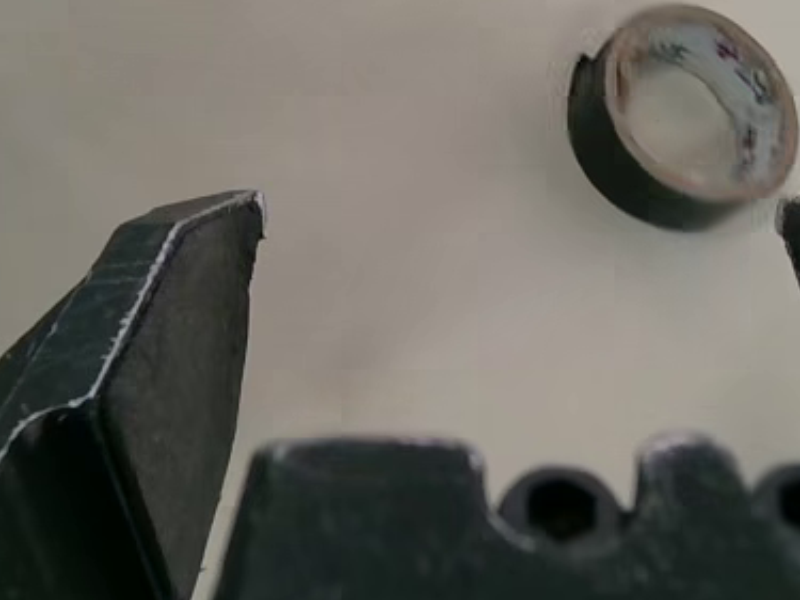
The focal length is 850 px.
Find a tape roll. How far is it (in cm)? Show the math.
Location: (679, 193)
Opposite edges: (630, 20), (729, 212)
Span in pixels = √((729 - 630)² + (212 - 20)²) = 216 px
Real span ≈ 5.1 cm
Depth = focal length · real span / span in pixels = 850 · 5.1 / 216 = 20.1 cm
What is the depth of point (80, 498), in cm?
6.0
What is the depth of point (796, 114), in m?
0.224
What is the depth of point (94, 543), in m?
0.062
